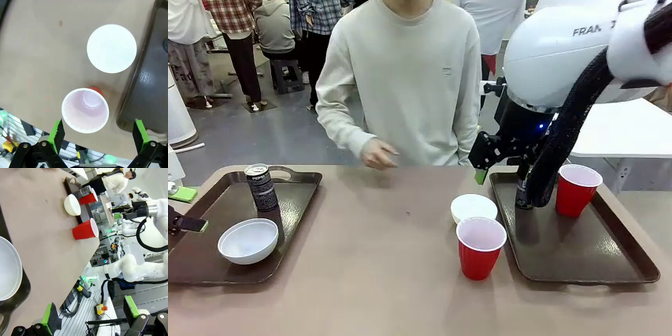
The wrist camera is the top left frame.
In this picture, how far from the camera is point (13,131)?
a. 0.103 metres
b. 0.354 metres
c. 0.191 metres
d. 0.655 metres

d.

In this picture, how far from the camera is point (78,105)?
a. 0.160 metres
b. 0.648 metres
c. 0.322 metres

c.

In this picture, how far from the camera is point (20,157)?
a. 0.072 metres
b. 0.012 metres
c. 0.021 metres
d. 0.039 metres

a.

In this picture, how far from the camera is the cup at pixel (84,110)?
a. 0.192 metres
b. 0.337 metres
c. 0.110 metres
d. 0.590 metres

b.

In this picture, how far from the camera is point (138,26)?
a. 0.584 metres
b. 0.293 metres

b.

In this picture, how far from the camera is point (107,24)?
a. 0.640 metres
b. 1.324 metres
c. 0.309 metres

c.

